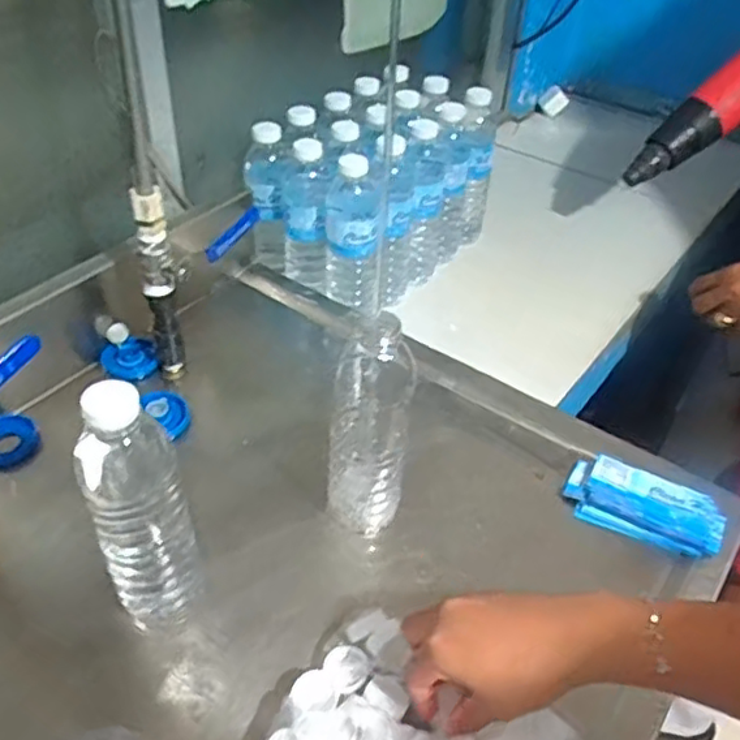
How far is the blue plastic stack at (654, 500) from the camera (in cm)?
63.6
